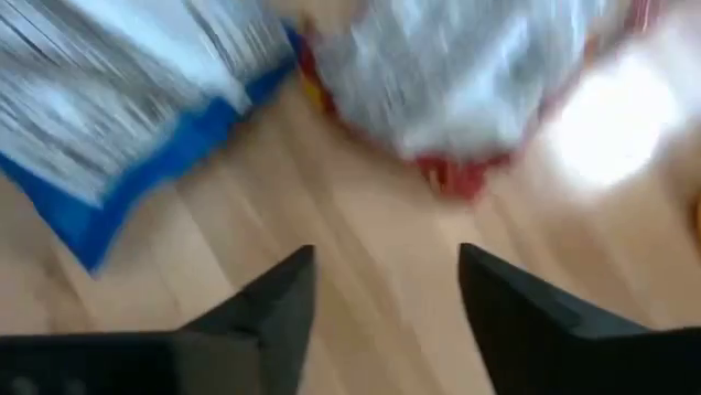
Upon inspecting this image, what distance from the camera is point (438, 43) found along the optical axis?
5.20 inches

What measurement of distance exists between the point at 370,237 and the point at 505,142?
0.066 metres

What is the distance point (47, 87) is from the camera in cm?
10.2

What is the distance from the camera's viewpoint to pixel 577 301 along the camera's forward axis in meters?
0.070

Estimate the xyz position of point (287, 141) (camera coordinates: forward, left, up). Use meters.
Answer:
(0.150, 0.026, 0.023)

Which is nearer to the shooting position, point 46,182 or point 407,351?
point 46,182

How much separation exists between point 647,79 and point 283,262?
24.1 cm

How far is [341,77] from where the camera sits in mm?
143

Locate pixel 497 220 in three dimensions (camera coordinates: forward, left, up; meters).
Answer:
(0.167, -0.070, -0.011)

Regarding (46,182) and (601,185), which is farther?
(601,185)

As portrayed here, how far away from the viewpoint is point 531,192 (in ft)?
0.572

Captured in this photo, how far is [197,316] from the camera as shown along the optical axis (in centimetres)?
13.2

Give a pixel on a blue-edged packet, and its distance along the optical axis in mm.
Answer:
[130,120], 112 mm

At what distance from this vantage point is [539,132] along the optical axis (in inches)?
7.14

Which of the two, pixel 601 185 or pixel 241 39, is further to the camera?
pixel 601 185

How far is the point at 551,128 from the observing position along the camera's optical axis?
0.603 feet

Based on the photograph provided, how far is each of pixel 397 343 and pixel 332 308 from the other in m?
0.031

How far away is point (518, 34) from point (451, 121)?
0.041 meters
